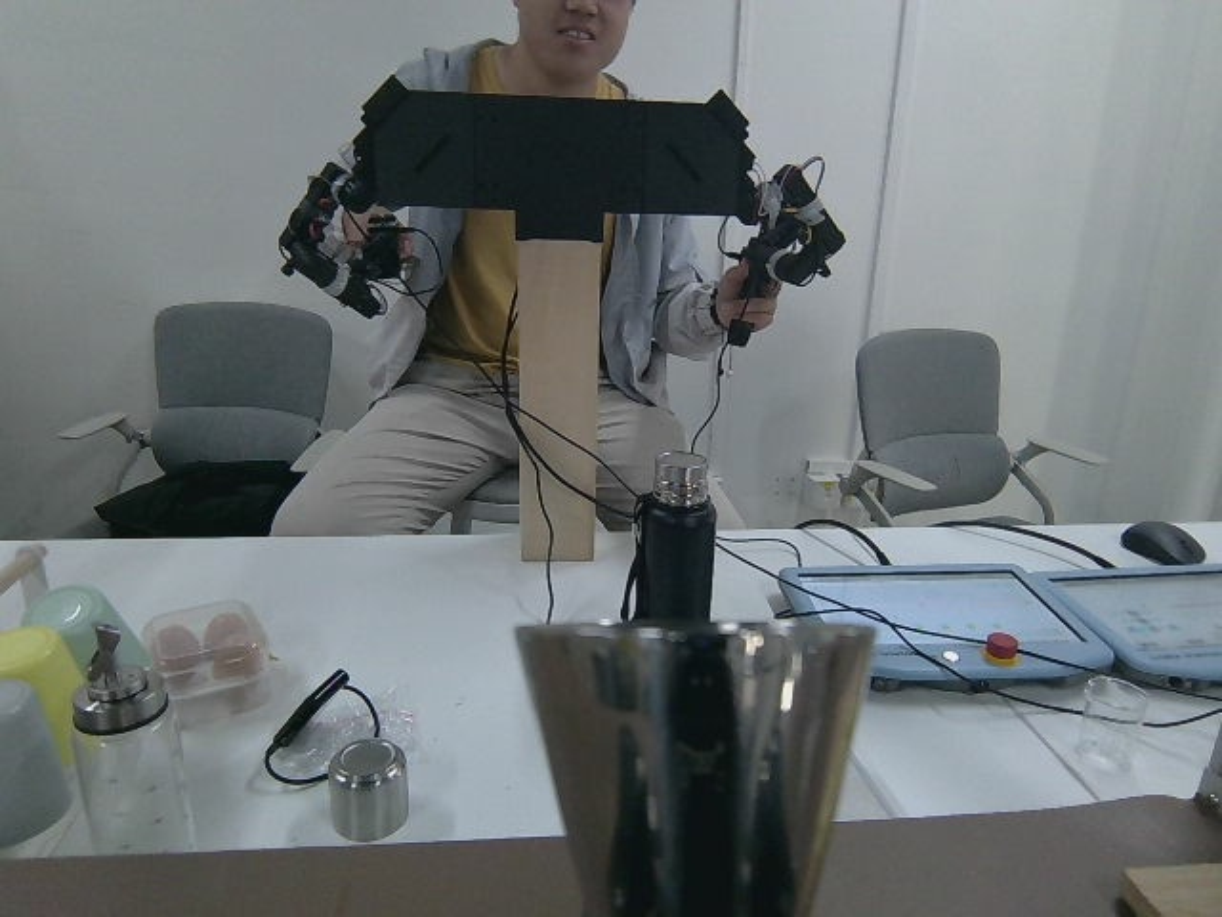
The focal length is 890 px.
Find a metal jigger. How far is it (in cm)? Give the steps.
Location: (697, 736)
Edges: (552, 768), (842, 768)
Apparent size = 842 - 552 = 290 px
Physical size ≈ 4.6 cm
Distance from the camera = focal length · physical size / apparent size = 890 · 4.6 / 290 = 14.1 cm
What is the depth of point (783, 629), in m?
0.14
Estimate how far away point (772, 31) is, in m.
2.20
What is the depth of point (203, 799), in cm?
68.9
